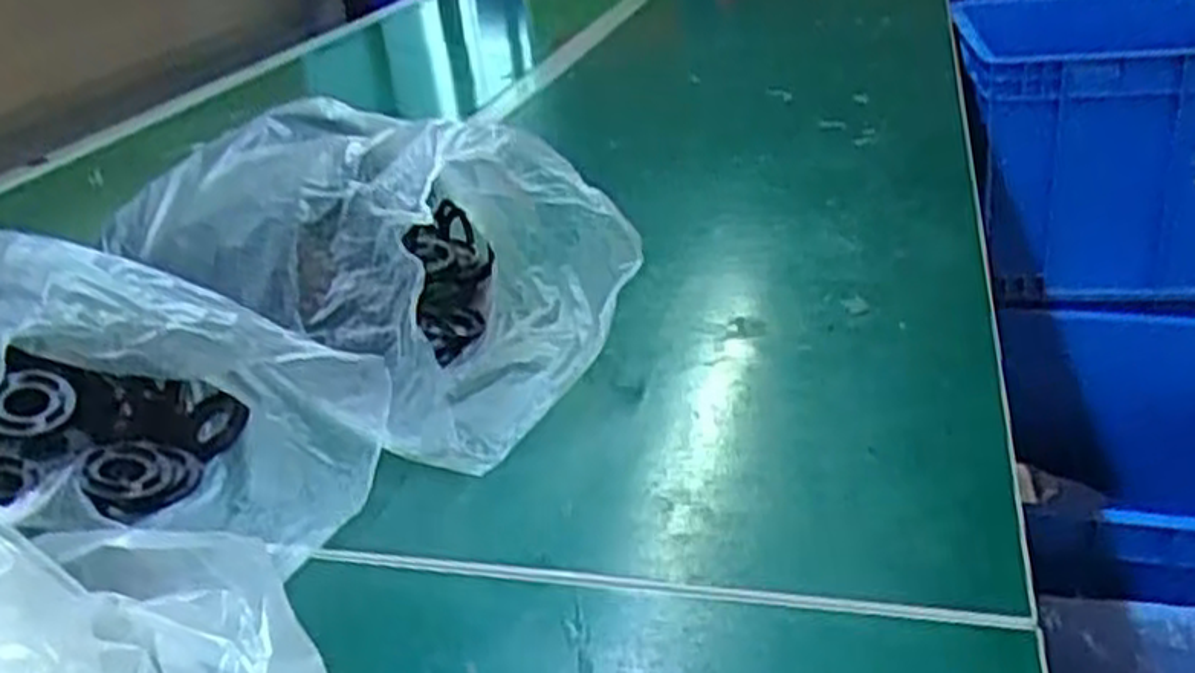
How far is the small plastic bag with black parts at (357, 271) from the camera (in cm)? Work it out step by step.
Edges: (207, 142), (563, 397)
Physical size ≈ 25.0 cm
Size in pixels = √((563 − 207)² + (397 − 142)²) = 438 px
Focal length ≈ 1110 px
Distance from the camera = focal length × physical size / size in pixels = 1110 × 25.0 / 438 = 63.4 cm
